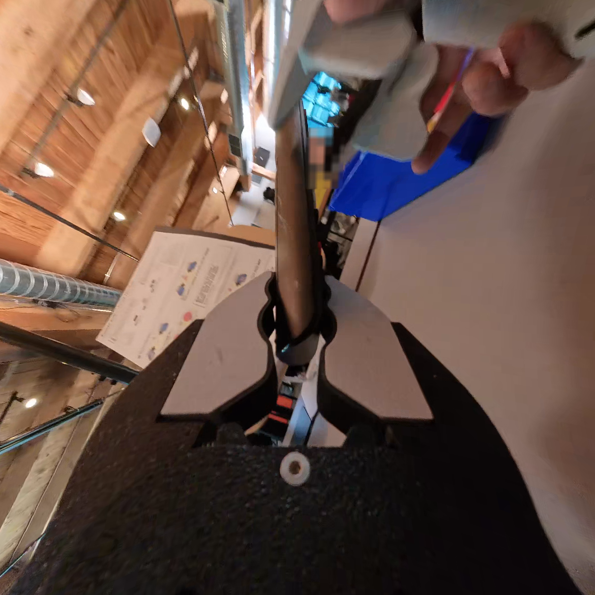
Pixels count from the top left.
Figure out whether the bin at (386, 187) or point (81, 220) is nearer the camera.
the bin at (386, 187)
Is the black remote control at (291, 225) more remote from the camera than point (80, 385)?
no
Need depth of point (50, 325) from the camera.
256.5cm
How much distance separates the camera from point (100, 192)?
298.3cm
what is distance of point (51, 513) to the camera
448.2cm
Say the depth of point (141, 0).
282.4cm
